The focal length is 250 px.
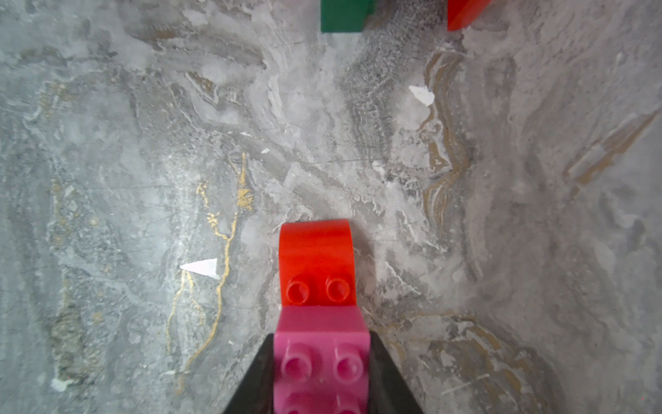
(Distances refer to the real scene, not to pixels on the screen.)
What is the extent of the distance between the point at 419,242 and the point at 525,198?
0.06 metres

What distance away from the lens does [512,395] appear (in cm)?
12.8

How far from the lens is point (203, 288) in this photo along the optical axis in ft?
0.39

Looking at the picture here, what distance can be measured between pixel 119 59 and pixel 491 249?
199 millimetres

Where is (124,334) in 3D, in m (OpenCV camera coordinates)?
(-0.104, 0.060, 0.120)

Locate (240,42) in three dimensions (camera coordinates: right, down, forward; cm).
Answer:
(-4.3, -7.2, 11.4)

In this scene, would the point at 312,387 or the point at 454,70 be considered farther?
the point at 454,70

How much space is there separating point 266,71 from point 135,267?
0.11 meters

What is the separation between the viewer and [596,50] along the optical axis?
0.395 ft

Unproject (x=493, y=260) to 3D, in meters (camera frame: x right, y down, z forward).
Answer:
(0.081, 0.025, 0.124)

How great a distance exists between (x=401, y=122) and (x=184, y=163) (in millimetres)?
106

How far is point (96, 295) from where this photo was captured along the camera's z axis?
118 mm

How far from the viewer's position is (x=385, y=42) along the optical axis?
11.7 cm

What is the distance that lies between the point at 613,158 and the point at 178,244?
8.50 inches

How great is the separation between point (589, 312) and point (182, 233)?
8.14 inches

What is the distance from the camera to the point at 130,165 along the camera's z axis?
0.12 m

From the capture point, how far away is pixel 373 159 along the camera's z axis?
0.391 feet

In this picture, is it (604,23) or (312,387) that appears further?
(604,23)

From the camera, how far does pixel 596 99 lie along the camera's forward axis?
121 millimetres

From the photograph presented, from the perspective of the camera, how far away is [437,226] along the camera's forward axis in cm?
12.2

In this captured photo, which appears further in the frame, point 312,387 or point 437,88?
point 437,88
